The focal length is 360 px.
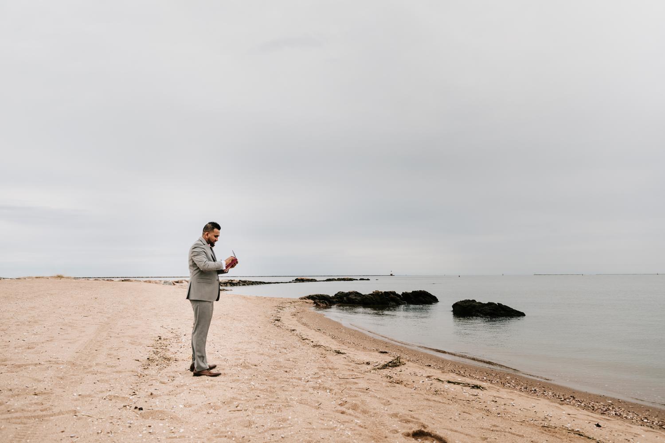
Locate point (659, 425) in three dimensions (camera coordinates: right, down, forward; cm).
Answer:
(601, 375, 667)

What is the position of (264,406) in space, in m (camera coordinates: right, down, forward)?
(-1.01, 2.74, 5.38)

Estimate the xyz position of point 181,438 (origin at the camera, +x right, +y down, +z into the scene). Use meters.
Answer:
(-1.76, 2.52, 4.21)

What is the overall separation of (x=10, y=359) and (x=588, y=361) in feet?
55.5

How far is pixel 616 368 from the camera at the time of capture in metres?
12.2

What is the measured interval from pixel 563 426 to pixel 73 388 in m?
7.64

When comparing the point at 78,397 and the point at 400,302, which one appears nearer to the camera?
the point at 78,397

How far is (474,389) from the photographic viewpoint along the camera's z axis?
7.50 meters

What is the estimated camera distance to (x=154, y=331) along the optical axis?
10.9 m

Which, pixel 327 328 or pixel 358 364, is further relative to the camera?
pixel 327 328

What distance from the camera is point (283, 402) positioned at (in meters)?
5.61

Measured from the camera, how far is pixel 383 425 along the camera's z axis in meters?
4.96

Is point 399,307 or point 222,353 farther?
point 399,307

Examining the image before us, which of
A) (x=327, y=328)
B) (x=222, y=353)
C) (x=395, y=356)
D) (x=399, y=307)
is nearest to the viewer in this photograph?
(x=222, y=353)

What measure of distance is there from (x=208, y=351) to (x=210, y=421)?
4.43 meters

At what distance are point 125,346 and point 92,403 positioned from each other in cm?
386

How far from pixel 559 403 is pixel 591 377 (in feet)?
15.4

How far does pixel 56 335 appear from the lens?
29.4 feet

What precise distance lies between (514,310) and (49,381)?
105 feet

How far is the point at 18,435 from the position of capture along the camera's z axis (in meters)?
4.06

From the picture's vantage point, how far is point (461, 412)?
5793 millimetres

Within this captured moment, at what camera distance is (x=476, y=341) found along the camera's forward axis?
56.4 ft

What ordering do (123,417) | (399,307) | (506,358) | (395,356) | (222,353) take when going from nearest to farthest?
(123,417)
(222,353)
(395,356)
(506,358)
(399,307)
